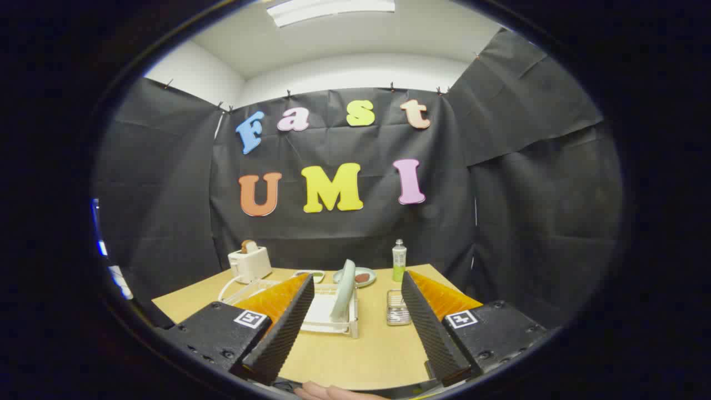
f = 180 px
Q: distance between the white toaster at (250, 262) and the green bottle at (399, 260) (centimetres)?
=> About 67.5 cm, straight-line.
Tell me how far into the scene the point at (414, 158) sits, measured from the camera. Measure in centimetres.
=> It's about 105.7 cm away.
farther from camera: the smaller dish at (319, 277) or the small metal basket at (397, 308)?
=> The smaller dish.
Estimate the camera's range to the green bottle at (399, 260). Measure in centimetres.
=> Its depth is about 72.9 cm.
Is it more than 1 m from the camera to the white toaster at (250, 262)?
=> No.
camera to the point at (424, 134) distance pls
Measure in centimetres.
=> The camera is 107.4 cm from the point at (424, 134).
